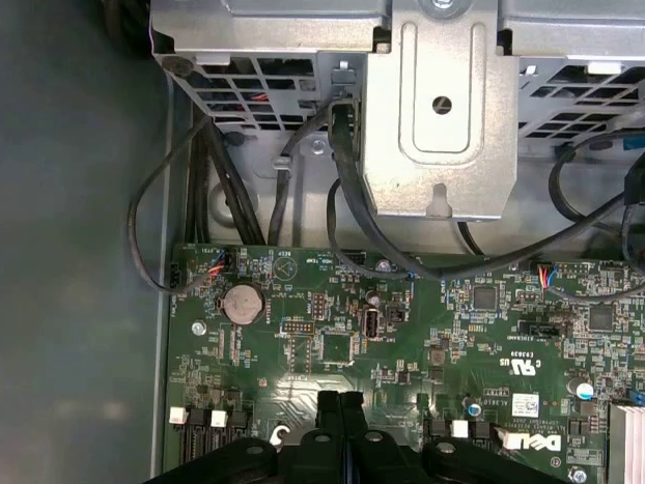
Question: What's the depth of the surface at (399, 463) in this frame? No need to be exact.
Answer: That's 10 cm.

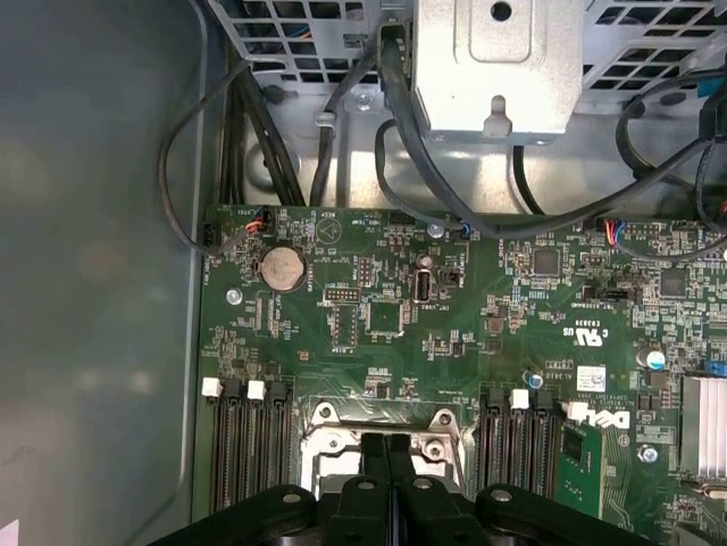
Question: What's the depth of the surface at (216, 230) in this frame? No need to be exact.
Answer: That's 21 cm.

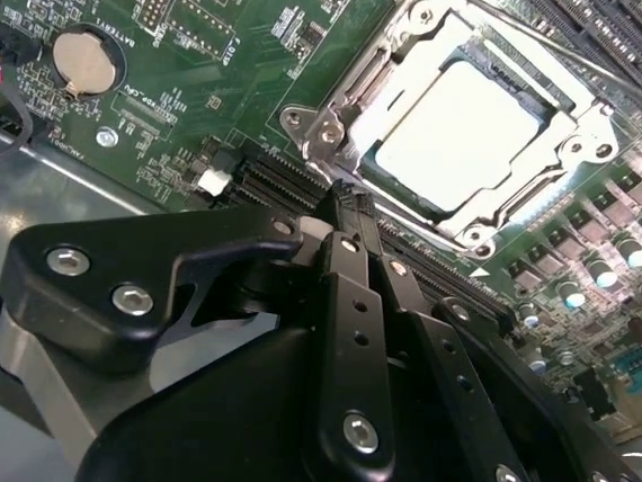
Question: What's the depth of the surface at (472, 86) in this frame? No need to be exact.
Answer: That's 14 cm.

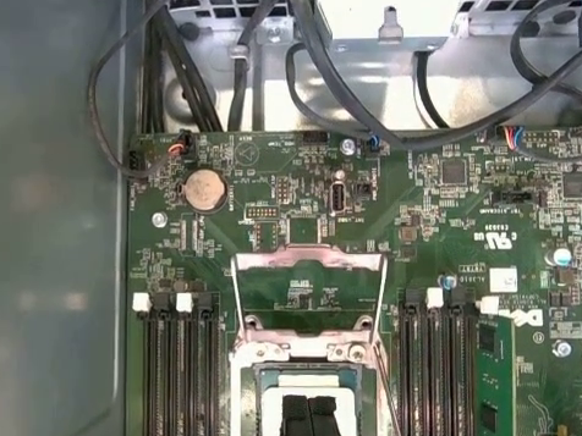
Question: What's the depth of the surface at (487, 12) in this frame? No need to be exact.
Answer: That's 25 cm.

